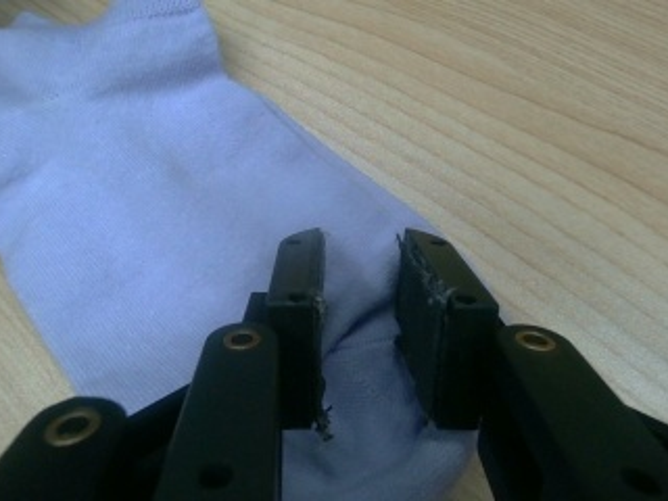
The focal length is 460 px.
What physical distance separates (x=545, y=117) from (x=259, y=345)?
115 millimetres

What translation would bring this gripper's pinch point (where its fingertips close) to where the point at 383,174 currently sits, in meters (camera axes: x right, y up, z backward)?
(0.009, 0.028, -0.018)

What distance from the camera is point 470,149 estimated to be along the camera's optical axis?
5.24 inches

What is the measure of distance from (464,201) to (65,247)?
0.10 m

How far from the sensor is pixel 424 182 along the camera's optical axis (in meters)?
0.13

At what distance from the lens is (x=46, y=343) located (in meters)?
0.10

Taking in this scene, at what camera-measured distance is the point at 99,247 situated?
101 mm

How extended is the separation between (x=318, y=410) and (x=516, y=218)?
0.08 m

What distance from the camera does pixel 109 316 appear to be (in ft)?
0.31

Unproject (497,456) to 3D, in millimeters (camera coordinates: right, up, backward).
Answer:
(25, -31, -69)

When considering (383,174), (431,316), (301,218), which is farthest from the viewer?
(383,174)

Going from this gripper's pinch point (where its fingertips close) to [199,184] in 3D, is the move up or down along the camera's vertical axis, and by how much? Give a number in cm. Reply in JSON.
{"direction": "up", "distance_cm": 2.3}

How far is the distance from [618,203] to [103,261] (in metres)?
0.13

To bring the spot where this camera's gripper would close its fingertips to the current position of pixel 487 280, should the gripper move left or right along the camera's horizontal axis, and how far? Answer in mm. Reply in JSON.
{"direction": "right", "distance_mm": 35}

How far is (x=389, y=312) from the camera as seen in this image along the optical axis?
0.10 meters

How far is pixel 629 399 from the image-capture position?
106 mm

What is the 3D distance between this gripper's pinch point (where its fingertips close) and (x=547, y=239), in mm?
54

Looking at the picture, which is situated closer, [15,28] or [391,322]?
[391,322]

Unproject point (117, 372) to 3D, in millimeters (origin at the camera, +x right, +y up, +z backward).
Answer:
(-44, -25, -91)

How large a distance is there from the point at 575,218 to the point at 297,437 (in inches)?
3.64

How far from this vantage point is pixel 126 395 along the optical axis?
90mm

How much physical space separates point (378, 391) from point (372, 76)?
9.9cm

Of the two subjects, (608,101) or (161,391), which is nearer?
(161,391)

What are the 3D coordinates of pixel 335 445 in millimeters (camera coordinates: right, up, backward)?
(0, -37, -87)

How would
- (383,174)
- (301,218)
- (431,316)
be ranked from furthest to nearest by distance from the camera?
(383,174), (301,218), (431,316)

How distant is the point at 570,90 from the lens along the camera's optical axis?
141 millimetres

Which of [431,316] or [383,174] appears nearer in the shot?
[431,316]
